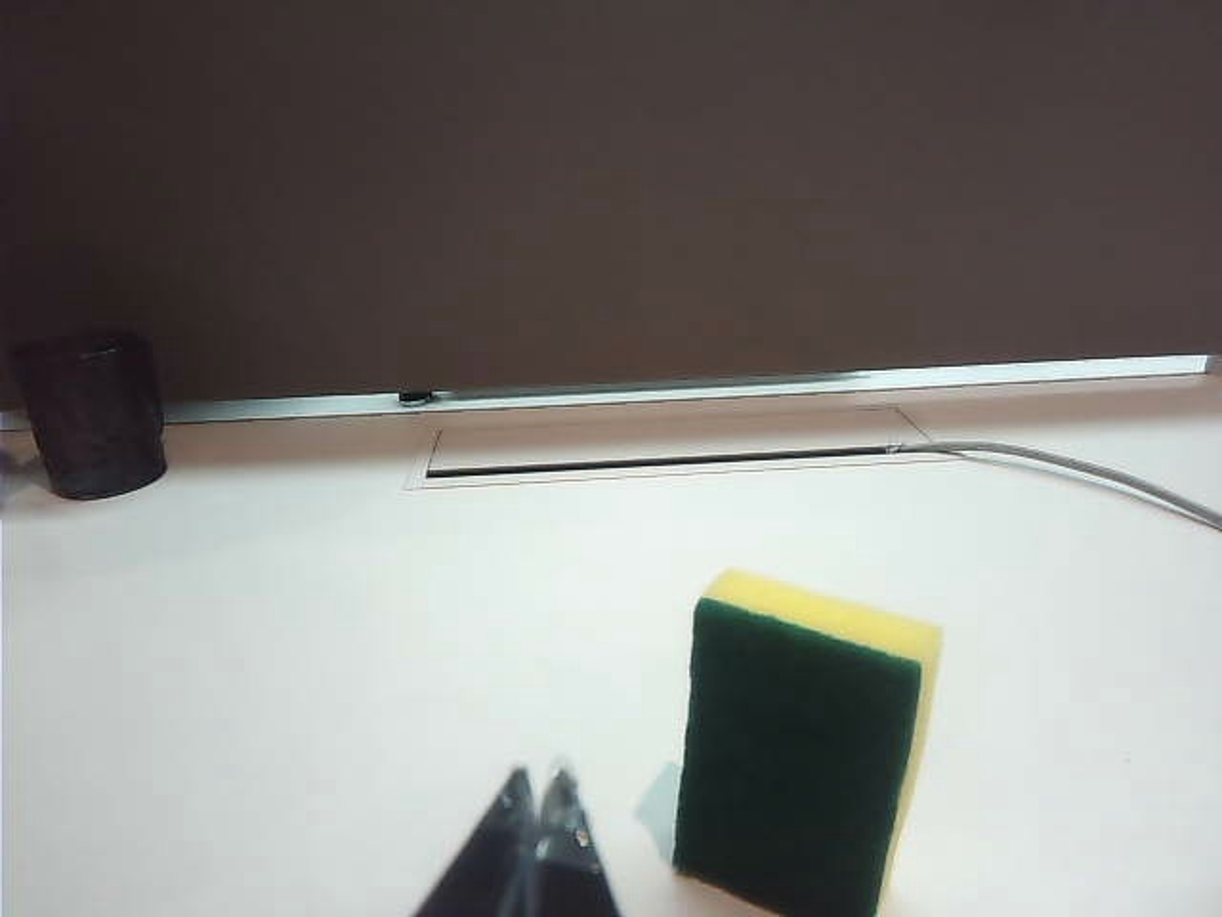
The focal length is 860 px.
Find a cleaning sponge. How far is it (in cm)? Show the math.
Pixel: (812, 686)
Opposite edges: (688, 726), (913, 778)
Span in pixels = sqrt((913 - 688)**2 + (778 - 726)**2) = 231 px
Physical span ~ 7.1 cm
Depth = focal length * physical span / span in pixels = 860 * 7.1 / 231 = 26.4 cm
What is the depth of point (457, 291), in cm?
70.5
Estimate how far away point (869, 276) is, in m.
0.719
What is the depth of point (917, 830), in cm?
32.0
